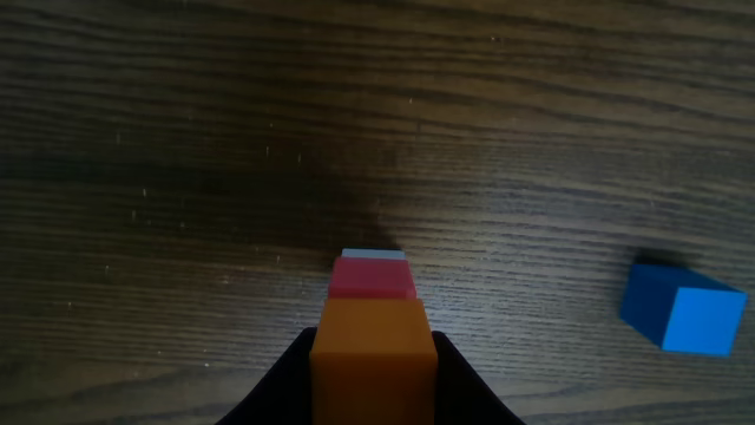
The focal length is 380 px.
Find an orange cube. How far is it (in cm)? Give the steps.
Position in the image: (373, 355)
Endpoints: (310, 361), (437, 361)
Size in the image = 437 − 310 = 127 px
True size ≈ 2.6 cm
Distance = focal length × true size / size in the image = 380 × 2.6 / 127 = 7.8 cm
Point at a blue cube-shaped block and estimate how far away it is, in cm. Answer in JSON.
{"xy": [682, 308], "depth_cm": 14.0}
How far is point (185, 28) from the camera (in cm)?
14.5
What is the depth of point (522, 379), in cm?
17.4
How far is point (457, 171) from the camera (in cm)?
15.6
